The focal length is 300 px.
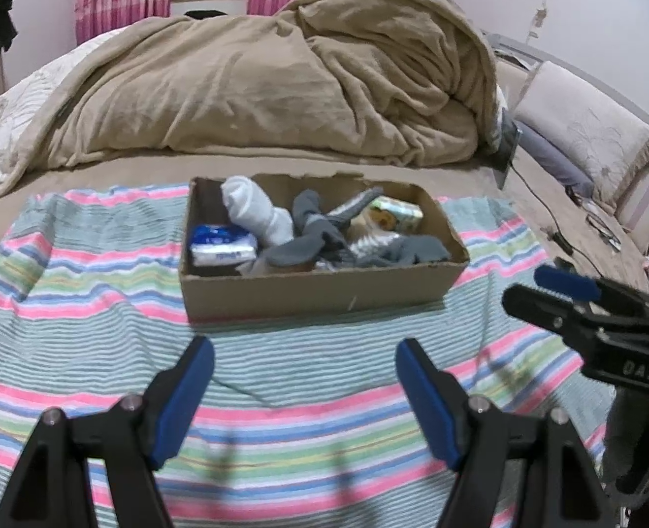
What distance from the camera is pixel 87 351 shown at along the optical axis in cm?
19.3

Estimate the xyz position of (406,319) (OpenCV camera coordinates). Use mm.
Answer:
(82, 54, 287)

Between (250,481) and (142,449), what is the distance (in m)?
0.165

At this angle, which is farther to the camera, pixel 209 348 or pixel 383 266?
pixel 383 266

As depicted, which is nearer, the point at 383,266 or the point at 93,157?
the point at 383,266

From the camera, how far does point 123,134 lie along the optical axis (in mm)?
393

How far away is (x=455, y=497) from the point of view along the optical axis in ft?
0.152

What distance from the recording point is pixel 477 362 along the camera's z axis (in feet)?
0.887

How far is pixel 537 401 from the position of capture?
0.233 m

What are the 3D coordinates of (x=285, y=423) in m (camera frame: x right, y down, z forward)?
(-0.029, 0.126, 0.214)

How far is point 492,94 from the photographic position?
0.529 meters

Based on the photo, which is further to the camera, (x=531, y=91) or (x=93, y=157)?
(x=531, y=91)

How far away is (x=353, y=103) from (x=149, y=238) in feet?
1.335

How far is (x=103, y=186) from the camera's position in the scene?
1.208 ft

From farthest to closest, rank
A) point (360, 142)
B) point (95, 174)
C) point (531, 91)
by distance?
point (531, 91), point (360, 142), point (95, 174)

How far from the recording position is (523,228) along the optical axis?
440 mm

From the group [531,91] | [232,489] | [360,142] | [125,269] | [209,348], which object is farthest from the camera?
[531,91]

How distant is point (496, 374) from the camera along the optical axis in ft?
0.844

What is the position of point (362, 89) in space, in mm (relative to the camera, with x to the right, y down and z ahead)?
(74, -315, 480)

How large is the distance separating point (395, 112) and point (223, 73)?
33.0cm

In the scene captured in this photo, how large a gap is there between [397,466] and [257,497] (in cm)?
11.9

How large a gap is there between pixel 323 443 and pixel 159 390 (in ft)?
0.583

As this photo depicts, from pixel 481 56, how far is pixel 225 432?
0.732 m
